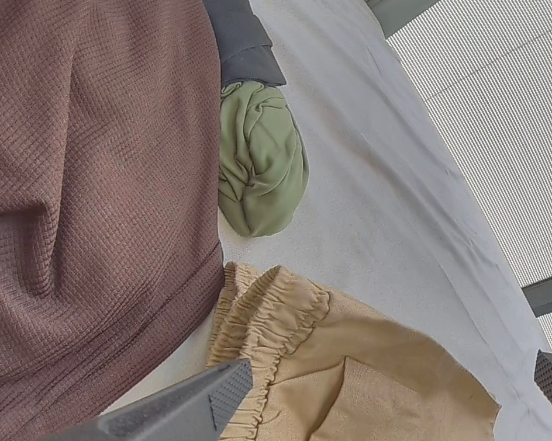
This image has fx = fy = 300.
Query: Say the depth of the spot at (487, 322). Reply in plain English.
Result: Close to 511 mm.
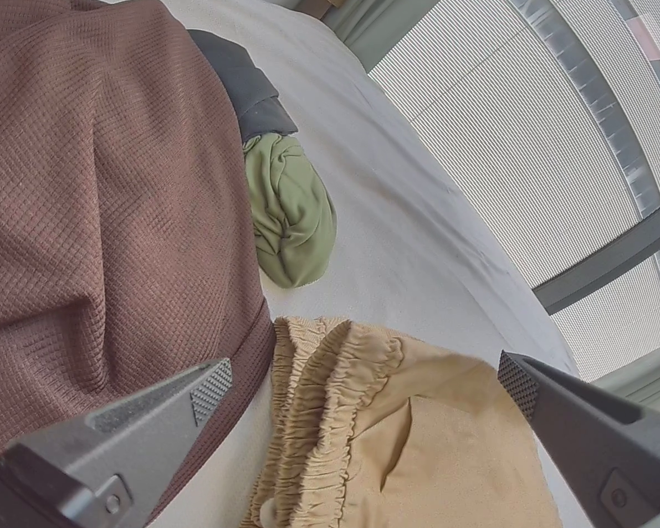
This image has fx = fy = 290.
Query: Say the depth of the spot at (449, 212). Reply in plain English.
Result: Close to 652 mm.
